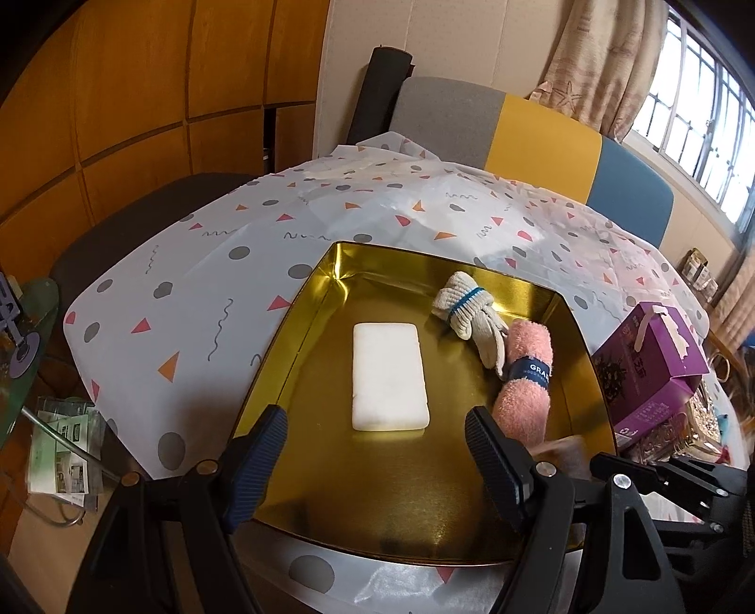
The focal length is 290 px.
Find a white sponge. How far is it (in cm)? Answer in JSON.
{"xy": [389, 376], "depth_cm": 22.7}
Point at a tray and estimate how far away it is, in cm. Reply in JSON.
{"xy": [405, 497], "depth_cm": 18.1}
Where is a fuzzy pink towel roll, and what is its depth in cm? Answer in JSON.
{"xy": [523, 404], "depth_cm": 19.4}
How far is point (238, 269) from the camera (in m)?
0.339
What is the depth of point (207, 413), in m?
0.204
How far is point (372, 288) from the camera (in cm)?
33.5
